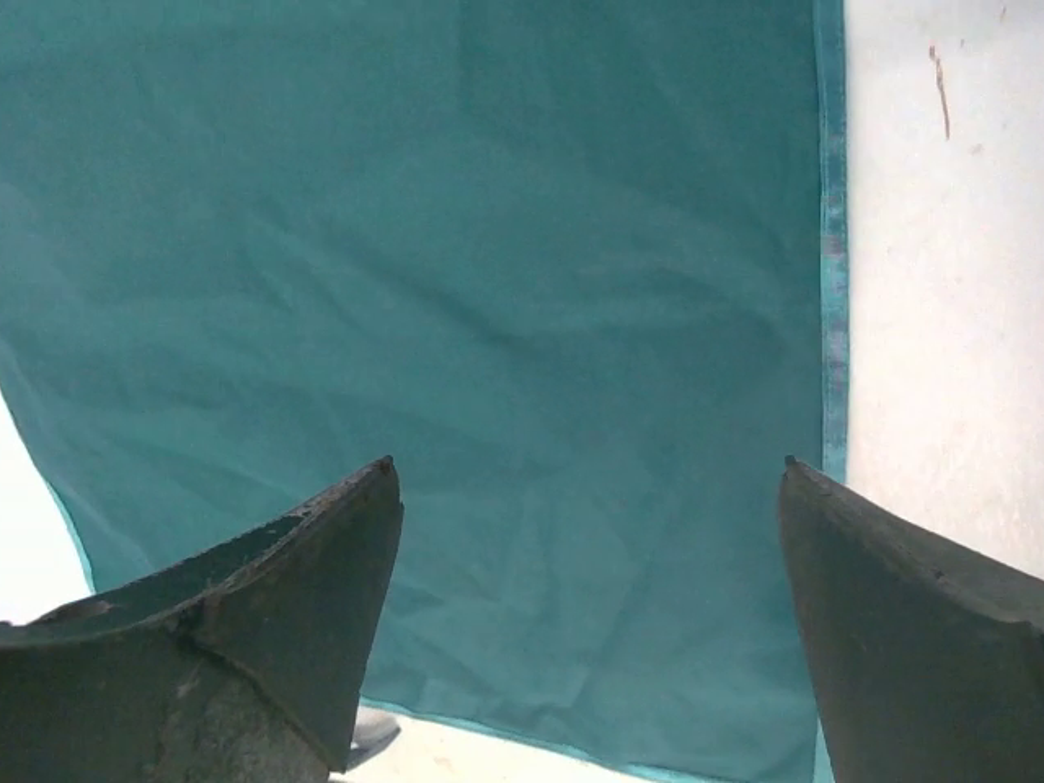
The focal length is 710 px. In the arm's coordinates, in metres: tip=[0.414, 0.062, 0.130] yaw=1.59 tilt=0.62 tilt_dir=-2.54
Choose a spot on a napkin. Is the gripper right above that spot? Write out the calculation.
Napkin: pixel (470, 278)
Spot straight below the gripper: (708, 326)
Gap right in the picture ≈ -0.095 m
Gap up in the picture ≈ 0.010 m
Picture right, in the arm's axes = (cos(yaw), sin(yaw)) = (cos(1.59), sin(1.59)) = (-0.019, 1.000)
Picture up, in the arm's axes = (-sin(yaw), cos(yaw)) = (-1.000, -0.019)
Move = gap right * picture right + gap up * picture up = -0.095 * (-0.019, 1.000) + 0.010 * (-1.000, -0.019) = (-0.008, -0.095) m
Goal = tip + move = (0.414, 0.062) + (-0.008, -0.095) = (0.406, -0.033) m
Length of the move = sqrt((-0.008)^2 + (-0.095)^2) = 0.095 m
Lined up (within 0.02 m)? 0.095 >= 0.02, so no
